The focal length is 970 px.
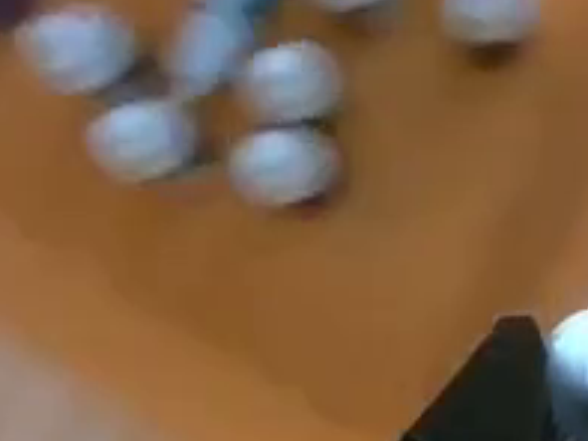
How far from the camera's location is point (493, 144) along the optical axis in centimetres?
26.7

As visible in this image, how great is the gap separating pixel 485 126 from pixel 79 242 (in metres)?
0.117

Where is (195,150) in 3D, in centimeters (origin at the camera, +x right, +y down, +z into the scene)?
(-2.5, -1.9, 28.2)

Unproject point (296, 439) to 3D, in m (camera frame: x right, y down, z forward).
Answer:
(0.002, 0.059, 0.271)

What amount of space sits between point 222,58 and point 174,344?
3.11 inches

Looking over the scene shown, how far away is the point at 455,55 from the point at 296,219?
64 mm

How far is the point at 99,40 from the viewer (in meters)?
0.256

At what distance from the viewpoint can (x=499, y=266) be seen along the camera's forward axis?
0.263 meters

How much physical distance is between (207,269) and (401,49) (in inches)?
3.21

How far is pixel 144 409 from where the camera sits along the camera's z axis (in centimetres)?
28.1

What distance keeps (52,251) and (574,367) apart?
0.221 metres

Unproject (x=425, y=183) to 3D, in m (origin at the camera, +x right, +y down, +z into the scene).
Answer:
(0.037, -0.010, 0.270)

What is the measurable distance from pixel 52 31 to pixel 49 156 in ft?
0.181

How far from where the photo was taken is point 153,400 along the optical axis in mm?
281

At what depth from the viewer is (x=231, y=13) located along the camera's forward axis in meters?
0.268

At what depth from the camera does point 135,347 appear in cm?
28.4

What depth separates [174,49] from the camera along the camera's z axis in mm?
289

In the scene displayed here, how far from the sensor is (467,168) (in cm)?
26.8
